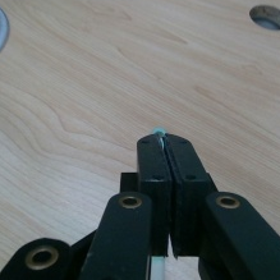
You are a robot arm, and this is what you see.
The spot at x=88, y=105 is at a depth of 250 millimetres.
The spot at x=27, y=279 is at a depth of 50 millimetres.
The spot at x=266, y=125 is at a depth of 250 millimetres.
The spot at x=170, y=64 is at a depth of 283 millimetres.
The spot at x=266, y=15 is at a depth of 337 millimetres.
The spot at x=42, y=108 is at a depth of 245 millimetres.
